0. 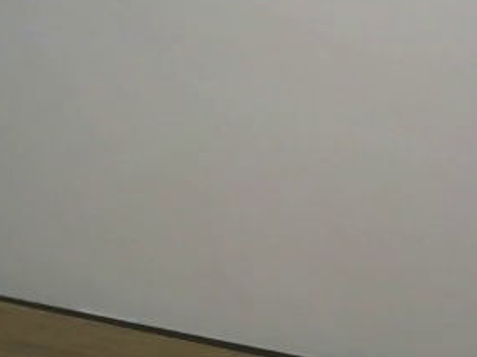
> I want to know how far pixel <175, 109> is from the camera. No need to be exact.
62 cm
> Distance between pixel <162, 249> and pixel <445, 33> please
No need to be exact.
34 cm
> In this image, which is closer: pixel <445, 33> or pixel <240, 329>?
Pixel <445, 33>
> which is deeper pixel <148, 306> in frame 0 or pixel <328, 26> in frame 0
Pixel <148, 306> in frame 0
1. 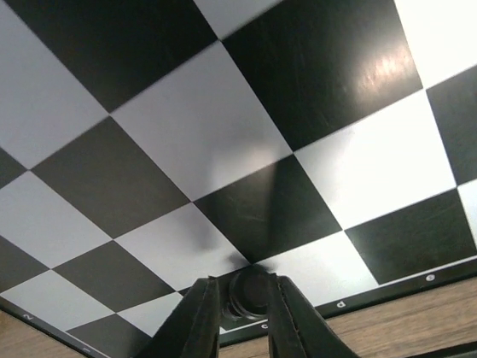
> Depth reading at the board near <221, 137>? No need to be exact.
8 cm
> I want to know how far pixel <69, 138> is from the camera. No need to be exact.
8 cm
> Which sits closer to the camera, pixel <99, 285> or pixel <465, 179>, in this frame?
Pixel <465, 179>
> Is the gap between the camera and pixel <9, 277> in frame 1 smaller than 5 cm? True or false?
False
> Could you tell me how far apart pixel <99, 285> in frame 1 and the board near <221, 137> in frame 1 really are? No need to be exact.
8 cm
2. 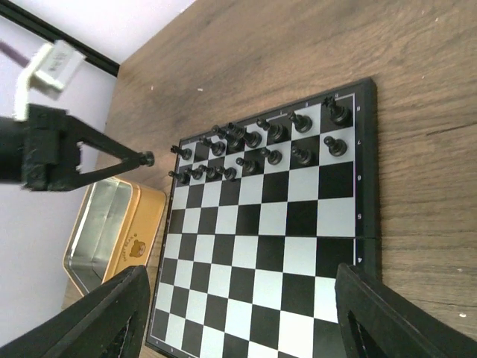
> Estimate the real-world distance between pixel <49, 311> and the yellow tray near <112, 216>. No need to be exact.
30 cm
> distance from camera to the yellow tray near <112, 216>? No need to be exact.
56 cm
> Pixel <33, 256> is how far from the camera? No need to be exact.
64 cm
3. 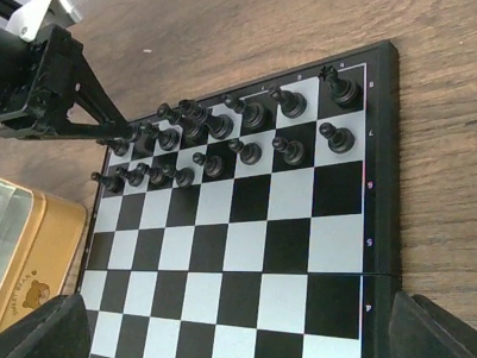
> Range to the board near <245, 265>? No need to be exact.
29 cm
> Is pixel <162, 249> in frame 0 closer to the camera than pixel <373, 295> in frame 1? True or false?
False
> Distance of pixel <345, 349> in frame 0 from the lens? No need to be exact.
73 cm
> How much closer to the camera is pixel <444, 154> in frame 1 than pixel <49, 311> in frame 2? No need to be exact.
56 cm
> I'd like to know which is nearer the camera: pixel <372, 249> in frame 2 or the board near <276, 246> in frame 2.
Pixel <372, 249> in frame 2
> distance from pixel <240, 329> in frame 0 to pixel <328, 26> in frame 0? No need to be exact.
33 cm
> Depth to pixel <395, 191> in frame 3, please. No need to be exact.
26 cm
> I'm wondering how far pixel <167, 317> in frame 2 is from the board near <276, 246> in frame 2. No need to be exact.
18 cm
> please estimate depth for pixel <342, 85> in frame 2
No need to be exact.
27 cm
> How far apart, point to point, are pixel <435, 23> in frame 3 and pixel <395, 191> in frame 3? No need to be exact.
11 cm
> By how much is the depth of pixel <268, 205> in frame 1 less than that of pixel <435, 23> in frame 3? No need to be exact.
19 cm
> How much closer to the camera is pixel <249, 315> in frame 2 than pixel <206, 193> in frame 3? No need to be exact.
7 cm
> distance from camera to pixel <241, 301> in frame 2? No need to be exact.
28 cm
